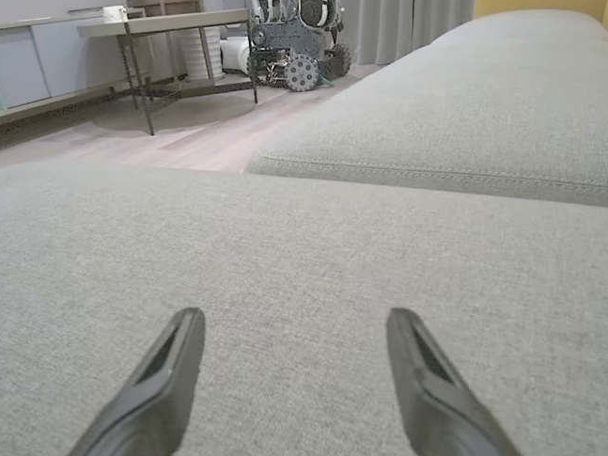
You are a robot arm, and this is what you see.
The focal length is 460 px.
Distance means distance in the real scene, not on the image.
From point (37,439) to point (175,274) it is 0.104 metres.
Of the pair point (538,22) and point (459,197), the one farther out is point (538,22).
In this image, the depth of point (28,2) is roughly 2.454 metres.
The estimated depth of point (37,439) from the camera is 0.145 metres.
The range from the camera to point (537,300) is 0.193 metres.
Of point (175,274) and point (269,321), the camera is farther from point (175,274).
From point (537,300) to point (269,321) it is 0.112 metres.
